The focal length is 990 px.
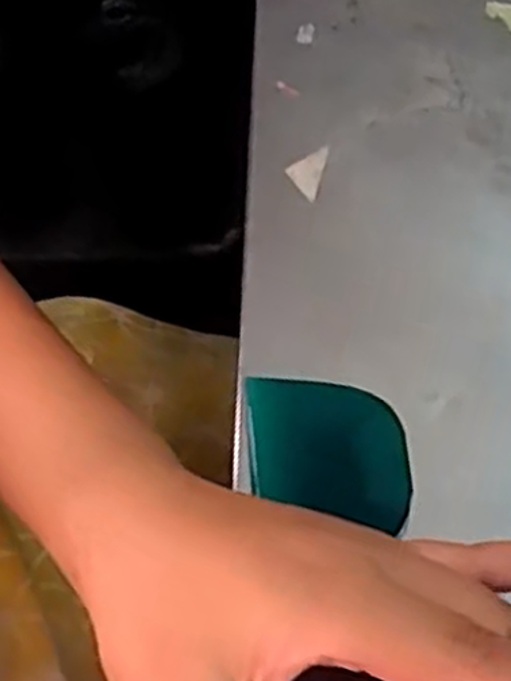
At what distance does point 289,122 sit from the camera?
1.499 ft

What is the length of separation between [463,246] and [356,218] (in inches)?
1.86

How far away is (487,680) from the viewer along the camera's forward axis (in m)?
0.231

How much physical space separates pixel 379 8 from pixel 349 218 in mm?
122

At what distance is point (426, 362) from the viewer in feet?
1.289

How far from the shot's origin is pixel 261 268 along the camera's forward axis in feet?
1.385

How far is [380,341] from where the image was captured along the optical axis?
39.9 centimetres

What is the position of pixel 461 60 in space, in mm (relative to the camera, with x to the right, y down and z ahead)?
(97, -131, 462)

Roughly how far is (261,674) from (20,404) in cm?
13.0

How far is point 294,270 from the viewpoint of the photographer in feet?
1.370

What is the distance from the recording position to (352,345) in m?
0.399

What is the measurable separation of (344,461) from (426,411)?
0.130ft

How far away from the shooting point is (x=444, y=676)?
0.234 meters

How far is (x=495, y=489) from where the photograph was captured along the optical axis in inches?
14.51

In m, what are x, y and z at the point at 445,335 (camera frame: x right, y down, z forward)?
(0.077, -0.002, 0.398)

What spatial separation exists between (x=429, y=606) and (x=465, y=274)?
7.66 inches

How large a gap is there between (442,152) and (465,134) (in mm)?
14

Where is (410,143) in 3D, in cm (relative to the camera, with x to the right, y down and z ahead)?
(7.0, -8.8, 44.5)
